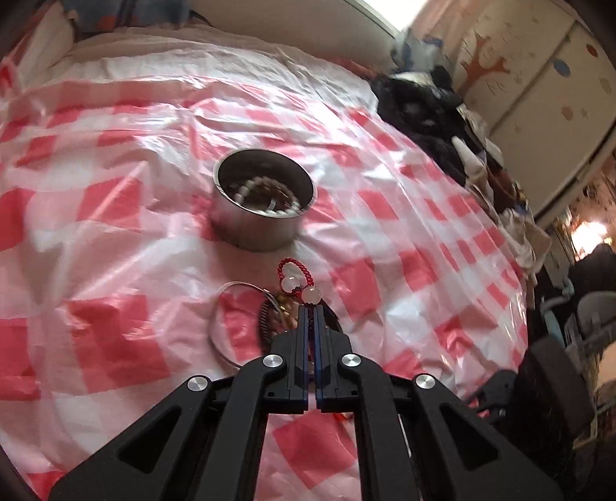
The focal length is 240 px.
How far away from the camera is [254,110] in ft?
1.211

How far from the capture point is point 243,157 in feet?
0.756

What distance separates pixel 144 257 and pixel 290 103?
44.7cm

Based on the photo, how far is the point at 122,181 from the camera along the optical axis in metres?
0.155

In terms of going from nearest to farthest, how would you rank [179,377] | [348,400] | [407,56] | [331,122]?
1. [348,400]
2. [179,377]
3. [331,122]
4. [407,56]

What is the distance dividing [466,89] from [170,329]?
181.3 cm

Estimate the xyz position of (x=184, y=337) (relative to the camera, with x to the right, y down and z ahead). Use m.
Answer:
(-0.077, 0.054, 0.130)

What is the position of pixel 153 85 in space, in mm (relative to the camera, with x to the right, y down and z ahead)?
(-240, -258, 252)

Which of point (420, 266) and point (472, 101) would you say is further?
point (472, 101)

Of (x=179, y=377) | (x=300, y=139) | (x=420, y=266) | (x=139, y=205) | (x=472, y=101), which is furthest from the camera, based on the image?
(x=472, y=101)

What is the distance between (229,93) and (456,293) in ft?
1.596

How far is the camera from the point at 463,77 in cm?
101.6

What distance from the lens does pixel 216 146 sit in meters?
0.263

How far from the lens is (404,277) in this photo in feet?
0.923

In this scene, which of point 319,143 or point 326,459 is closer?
point 326,459

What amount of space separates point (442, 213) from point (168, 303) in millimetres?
520

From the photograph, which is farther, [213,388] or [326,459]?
[326,459]

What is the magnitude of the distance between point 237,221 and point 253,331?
9.0 centimetres

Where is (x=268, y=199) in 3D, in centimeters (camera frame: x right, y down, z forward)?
(-4.1, -5.2, 24.5)

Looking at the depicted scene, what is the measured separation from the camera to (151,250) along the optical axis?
0.150 m

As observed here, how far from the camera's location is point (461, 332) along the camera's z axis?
261 mm

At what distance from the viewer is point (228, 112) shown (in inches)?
12.60

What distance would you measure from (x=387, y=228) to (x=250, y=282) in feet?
0.671
